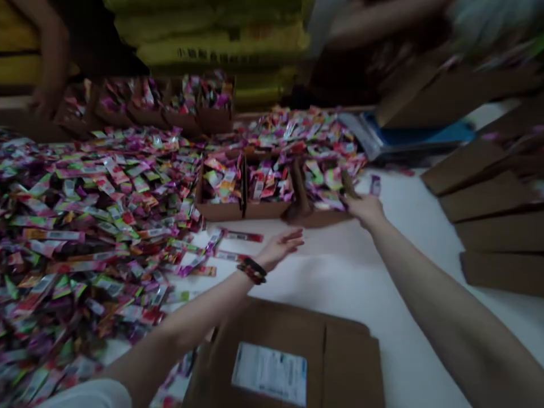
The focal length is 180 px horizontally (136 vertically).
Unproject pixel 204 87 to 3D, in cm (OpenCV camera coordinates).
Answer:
(-21.7, -49.9, 53.5)

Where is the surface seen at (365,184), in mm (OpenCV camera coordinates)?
(299, -87, 684)

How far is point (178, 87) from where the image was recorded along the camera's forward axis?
1.772 ft

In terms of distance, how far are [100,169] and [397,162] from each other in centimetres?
93.8

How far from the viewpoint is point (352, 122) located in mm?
724

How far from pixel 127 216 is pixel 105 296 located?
0.886ft

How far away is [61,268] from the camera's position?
0.315 m

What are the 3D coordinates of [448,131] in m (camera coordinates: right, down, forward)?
(0.552, -0.313, 0.721)

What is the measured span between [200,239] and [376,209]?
0.440m

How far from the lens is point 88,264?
34.1 cm

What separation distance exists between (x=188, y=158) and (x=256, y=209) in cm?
33.6

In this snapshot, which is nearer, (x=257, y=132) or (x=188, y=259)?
(x=188, y=259)

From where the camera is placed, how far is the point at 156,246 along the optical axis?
458 mm

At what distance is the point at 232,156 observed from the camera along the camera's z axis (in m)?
0.462

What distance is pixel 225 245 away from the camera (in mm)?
507

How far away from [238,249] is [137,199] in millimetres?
332

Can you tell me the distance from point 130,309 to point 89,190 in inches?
16.31

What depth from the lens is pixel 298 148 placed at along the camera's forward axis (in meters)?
0.620

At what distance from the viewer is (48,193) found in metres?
0.329
